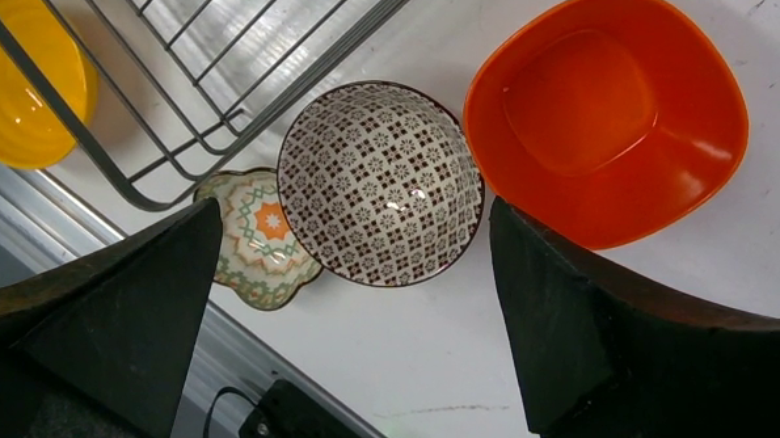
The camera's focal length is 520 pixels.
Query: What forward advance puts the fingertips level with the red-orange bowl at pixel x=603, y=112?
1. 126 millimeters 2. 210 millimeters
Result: 1
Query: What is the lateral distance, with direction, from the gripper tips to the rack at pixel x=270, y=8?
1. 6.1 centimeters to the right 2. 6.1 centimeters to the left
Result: 2
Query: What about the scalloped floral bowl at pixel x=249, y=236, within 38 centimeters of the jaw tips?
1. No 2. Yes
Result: 2
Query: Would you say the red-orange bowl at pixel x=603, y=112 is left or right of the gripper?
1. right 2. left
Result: 1
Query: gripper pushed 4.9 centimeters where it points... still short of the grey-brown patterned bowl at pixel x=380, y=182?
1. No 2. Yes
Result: 2
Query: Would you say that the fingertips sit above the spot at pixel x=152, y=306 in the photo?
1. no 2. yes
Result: 2
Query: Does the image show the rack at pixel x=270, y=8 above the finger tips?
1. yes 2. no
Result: 1
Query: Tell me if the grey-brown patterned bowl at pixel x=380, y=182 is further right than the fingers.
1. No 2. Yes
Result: 2
